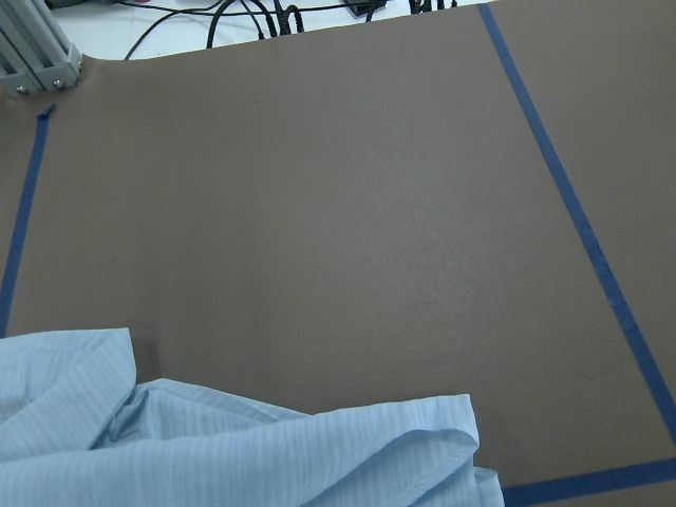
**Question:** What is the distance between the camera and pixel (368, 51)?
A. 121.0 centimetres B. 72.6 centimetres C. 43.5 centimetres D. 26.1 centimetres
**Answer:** C

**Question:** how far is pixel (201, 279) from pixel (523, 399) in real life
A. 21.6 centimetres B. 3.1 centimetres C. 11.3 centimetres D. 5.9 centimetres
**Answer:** A

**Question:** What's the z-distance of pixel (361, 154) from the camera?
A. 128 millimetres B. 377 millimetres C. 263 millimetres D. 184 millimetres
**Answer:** B

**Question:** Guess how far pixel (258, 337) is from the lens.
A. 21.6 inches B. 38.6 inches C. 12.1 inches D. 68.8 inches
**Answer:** C

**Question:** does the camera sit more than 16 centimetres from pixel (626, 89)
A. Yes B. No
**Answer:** A

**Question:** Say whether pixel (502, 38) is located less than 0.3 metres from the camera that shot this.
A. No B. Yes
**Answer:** A

